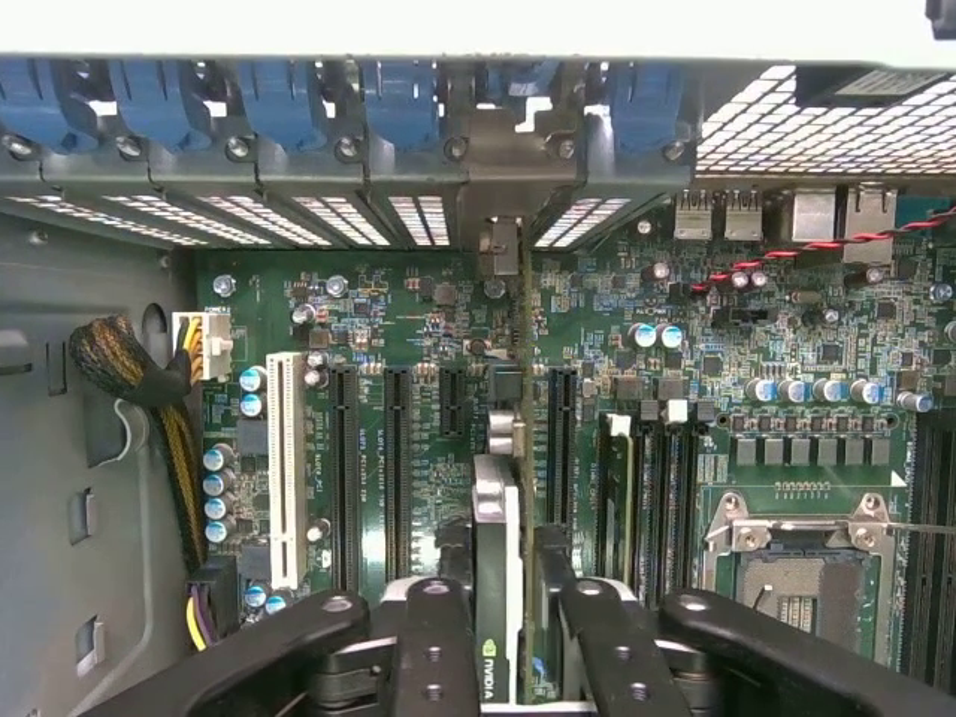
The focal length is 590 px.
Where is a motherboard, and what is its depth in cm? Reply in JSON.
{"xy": [728, 404], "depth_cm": 22.4}
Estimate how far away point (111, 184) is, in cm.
11.2
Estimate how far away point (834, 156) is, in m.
0.164
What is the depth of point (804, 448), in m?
0.219
